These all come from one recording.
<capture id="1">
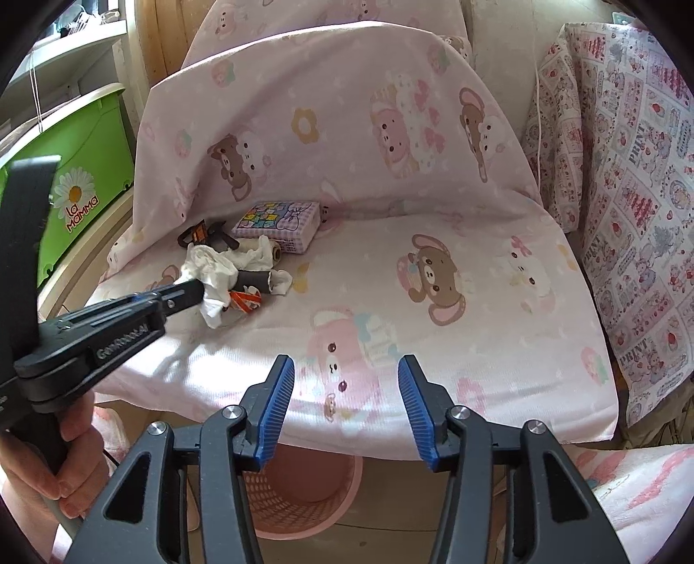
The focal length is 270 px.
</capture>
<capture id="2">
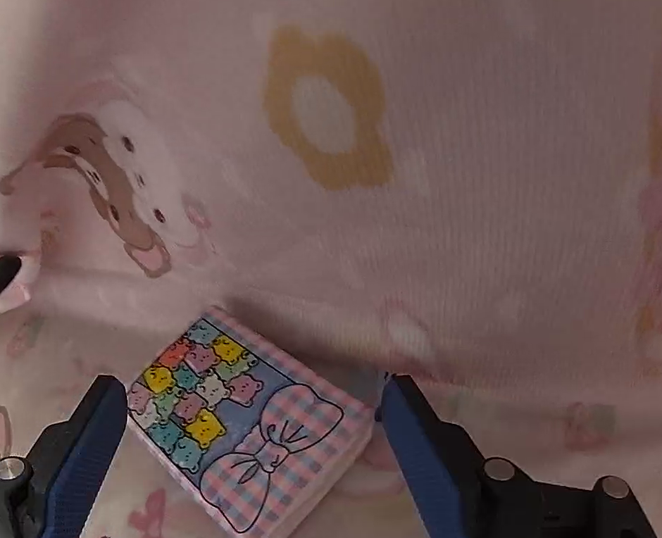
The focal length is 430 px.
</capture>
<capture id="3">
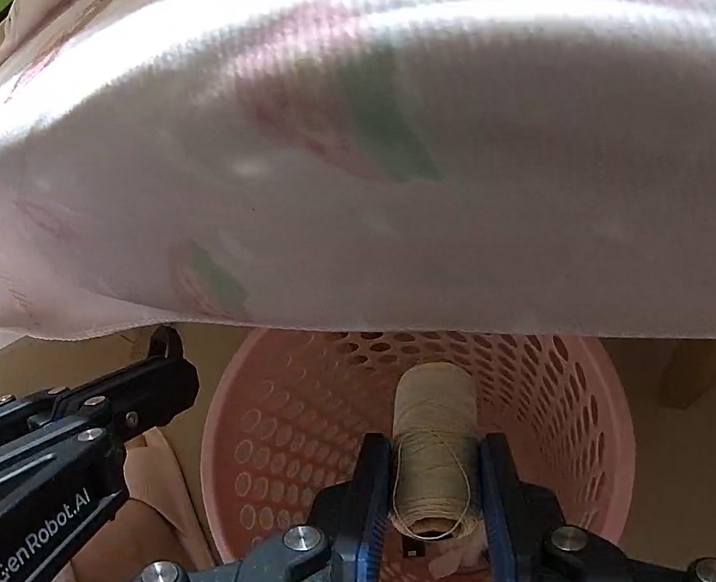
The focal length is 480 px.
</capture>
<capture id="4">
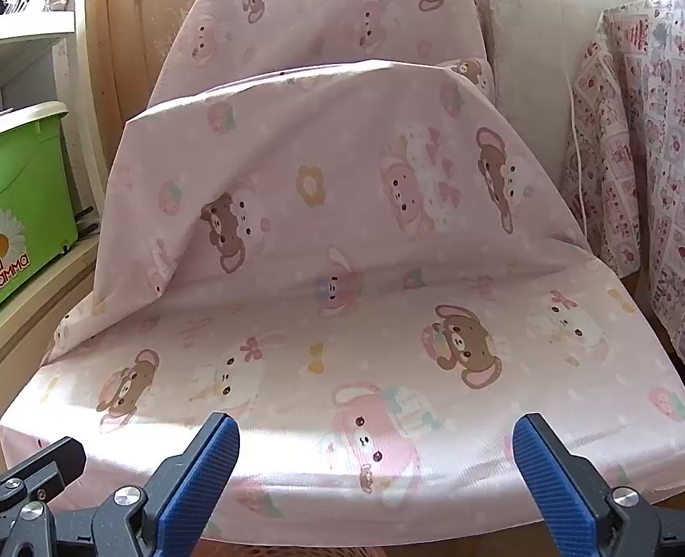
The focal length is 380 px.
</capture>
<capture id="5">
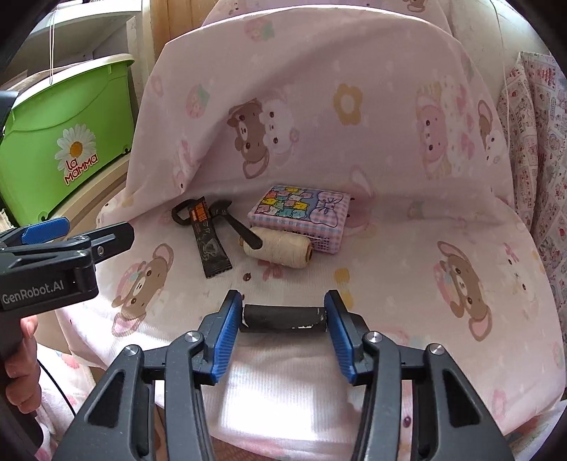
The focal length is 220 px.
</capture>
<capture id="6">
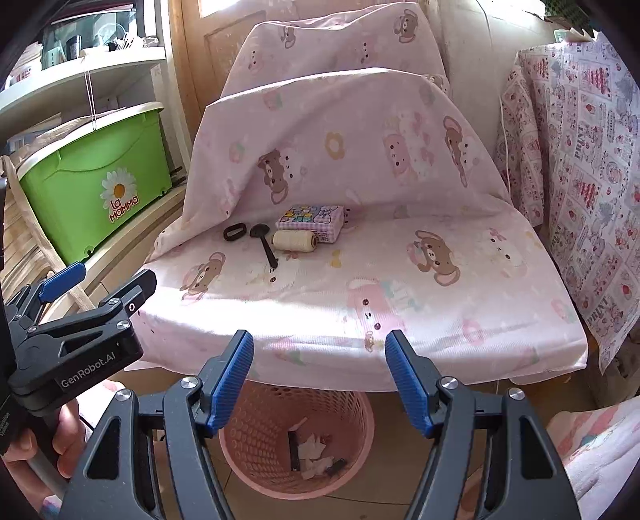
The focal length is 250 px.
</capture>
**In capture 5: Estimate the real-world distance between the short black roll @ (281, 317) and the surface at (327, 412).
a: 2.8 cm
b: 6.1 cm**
b

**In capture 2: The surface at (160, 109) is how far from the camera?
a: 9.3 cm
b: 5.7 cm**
a

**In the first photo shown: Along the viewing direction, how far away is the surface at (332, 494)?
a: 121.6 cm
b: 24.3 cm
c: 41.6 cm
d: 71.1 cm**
c

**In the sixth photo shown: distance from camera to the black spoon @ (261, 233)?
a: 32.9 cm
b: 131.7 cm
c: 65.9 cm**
a

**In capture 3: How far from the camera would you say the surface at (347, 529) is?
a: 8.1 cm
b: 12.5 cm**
a

